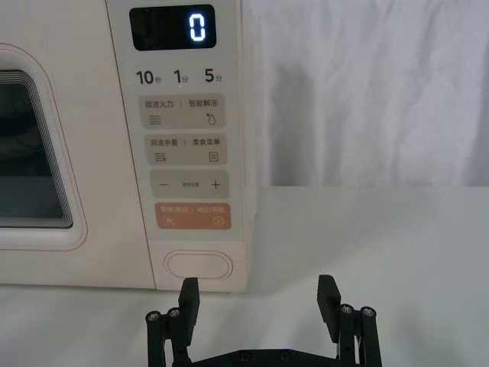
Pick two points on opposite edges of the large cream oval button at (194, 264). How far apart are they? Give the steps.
True span ≈ 5.6 cm
Endpoints: (165, 263), (231, 266)
Apparent span = √((231 - 165)² + (266 - 263)²) = 66 px
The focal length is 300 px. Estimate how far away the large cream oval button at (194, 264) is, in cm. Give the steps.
Distance = focal length × true span / apparent span = 300 × 5.6 / 66 = 25.5 cm
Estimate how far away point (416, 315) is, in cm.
25.0
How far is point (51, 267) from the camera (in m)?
0.266
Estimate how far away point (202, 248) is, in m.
0.242
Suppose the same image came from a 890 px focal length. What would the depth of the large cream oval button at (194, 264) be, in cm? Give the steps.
Distance = focal length × true span / apparent span = 890 × 5.6 / 66 = 75.5 cm
